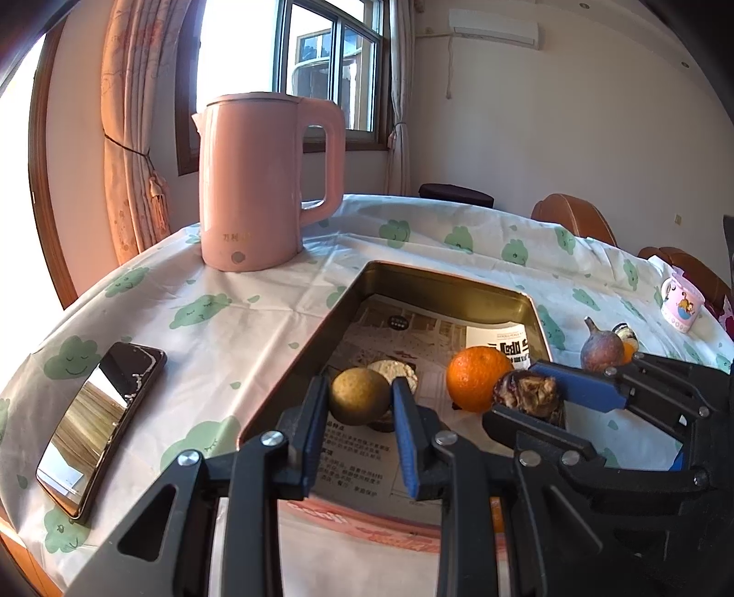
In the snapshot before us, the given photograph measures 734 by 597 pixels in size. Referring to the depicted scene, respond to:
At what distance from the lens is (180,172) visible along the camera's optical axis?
0.747 m

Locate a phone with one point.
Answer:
[98,424]

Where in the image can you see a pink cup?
(681,309)

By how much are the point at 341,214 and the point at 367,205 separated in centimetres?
4.3

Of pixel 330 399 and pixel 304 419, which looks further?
pixel 330 399

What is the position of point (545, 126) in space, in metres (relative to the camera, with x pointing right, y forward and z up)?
(1.578, 1.581, 1.590)

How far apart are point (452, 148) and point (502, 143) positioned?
0.461 metres

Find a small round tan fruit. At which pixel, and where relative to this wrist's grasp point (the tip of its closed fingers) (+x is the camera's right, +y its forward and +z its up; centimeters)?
(359,396), offset (0.0, -2.4, 0.3)

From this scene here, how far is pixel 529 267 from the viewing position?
371mm

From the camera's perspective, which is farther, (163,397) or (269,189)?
(269,189)

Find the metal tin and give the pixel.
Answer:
(440, 281)

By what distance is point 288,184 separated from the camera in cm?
30.3

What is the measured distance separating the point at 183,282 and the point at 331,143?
24.8 centimetres

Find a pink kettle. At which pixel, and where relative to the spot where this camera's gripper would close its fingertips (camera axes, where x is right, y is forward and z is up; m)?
[269,182], offset (-0.102, 0.153, 0.185)

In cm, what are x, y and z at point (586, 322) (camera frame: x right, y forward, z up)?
(20.4, 19.0, -0.8)

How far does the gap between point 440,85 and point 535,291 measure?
2.537 m

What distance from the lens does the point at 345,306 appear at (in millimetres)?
205

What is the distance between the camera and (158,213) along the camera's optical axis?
0.637 meters

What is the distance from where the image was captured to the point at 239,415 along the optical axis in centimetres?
15.8

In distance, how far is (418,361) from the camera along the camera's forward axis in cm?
20.8

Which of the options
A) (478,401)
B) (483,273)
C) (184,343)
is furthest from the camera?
(483,273)

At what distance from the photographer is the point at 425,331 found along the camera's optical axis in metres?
0.236
